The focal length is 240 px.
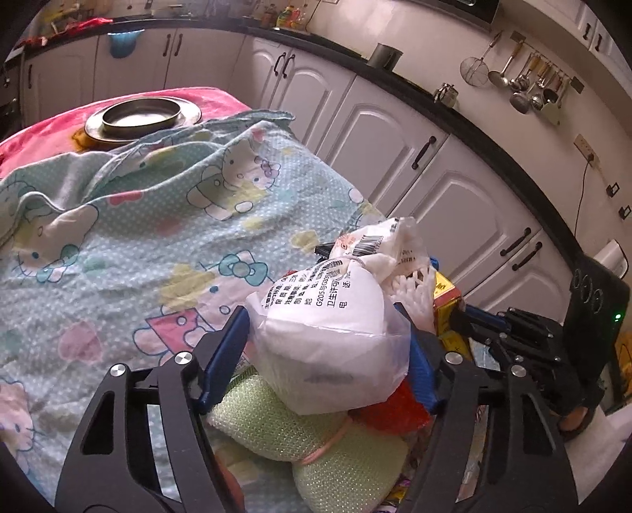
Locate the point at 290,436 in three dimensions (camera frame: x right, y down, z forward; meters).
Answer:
(-0.013, 0.096, 0.098)

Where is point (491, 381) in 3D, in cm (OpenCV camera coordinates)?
(6.5, 4.8, 6.3)

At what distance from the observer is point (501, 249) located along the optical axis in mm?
578

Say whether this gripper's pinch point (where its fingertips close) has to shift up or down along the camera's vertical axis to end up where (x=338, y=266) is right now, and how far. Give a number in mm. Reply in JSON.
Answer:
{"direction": "up", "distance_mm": 27}

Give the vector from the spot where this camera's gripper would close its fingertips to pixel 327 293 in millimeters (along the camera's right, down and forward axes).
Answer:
(6, -16, -22)

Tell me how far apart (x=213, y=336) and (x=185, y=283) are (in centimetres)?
9.2

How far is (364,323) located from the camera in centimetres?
9.6

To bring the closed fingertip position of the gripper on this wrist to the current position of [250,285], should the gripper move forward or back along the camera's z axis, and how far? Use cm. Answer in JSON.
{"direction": "forward", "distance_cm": 5.5}

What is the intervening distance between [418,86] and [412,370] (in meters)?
1.390

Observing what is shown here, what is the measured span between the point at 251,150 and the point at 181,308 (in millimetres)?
220

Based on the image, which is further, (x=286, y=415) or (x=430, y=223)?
(x=430, y=223)

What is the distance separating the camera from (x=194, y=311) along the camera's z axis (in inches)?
5.98

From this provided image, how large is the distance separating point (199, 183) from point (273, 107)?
1011mm

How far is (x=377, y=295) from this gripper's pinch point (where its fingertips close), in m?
0.039

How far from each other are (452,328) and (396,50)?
120.8 cm

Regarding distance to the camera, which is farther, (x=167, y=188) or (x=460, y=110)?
(x=460, y=110)

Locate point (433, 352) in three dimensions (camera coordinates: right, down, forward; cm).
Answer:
(4.7, 4.0, 8.3)

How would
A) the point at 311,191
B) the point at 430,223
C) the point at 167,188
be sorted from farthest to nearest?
1. the point at 430,223
2. the point at 311,191
3. the point at 167,188

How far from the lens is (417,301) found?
152 mm

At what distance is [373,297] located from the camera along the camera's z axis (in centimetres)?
10.7

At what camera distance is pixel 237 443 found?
4.20 inches

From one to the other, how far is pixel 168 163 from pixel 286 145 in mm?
182

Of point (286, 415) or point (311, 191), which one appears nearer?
point (286, 415)

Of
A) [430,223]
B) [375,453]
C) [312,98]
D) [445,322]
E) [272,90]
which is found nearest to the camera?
[375,453]

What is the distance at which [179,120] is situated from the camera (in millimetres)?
280

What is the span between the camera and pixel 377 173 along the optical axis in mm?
796

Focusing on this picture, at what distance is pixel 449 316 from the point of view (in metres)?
0.161
